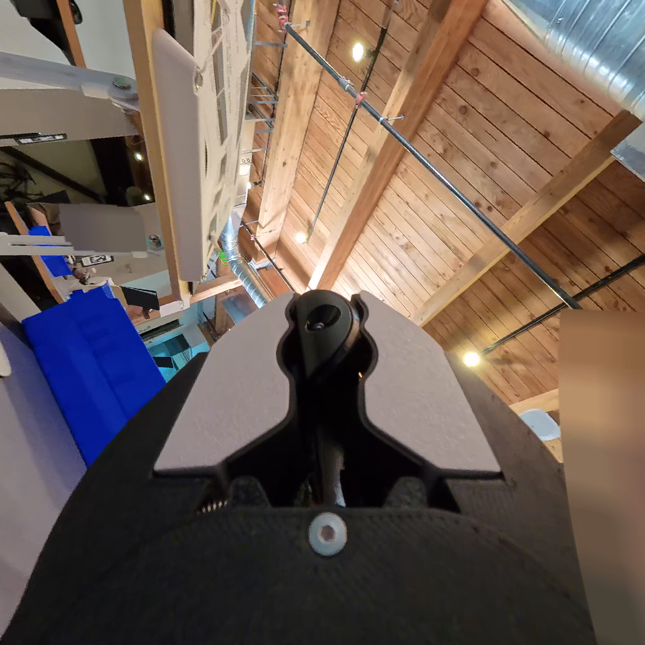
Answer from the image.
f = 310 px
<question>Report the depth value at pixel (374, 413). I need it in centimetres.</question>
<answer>About 7.3 centimetres.</answer>
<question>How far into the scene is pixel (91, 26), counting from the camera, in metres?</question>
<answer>About 3.256 metres.</answer>
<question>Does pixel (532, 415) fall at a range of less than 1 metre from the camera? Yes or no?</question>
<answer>No.</answer>
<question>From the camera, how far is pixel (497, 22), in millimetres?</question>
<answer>About 1947 millimetres.</answer>
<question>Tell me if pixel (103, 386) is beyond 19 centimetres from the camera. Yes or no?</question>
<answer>Yes.</answer>
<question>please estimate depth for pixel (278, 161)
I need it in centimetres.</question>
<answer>About 368.4 centimetres.</answer>
